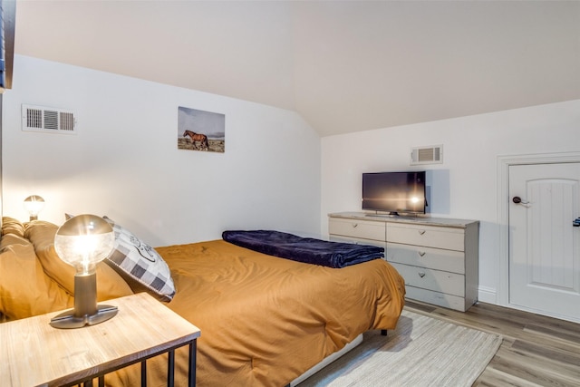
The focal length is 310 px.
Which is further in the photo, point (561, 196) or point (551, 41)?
point (561, 196)

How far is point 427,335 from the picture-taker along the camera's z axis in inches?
97.0

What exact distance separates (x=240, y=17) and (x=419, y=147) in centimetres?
240

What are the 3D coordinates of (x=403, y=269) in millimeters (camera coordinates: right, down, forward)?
(1235, 826, 3377)

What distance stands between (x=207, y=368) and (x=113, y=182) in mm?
2173

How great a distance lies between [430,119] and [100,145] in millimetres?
3421

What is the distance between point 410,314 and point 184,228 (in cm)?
240

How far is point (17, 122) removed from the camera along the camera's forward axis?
7.95 feet

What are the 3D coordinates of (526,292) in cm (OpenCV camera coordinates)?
(229, 95, 301)

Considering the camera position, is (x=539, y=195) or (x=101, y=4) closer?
(x=101, y=4)

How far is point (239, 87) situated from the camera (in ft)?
11.7

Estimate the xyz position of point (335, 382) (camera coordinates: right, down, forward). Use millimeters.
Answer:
(276, 1139, 1879)

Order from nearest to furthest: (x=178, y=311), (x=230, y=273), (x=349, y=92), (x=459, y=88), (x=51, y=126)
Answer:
(x=178, y=311) → (x=230, y=273) → (x=51, y=126) → (x=459, y=88) → (x=349, y=92)

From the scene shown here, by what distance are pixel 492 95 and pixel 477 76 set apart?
0.96 feet

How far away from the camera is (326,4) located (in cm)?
268

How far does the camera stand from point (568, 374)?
77.5 inches

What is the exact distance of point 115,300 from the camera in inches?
48.9

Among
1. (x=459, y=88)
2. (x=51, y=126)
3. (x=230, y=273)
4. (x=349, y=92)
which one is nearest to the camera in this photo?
(x=230, y=273)

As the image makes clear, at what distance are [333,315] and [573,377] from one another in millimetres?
1570

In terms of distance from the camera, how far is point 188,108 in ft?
10.9

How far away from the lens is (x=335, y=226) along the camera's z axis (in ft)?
13.1

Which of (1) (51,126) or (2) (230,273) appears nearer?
(2) (230,273)

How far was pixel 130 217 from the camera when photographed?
296cm
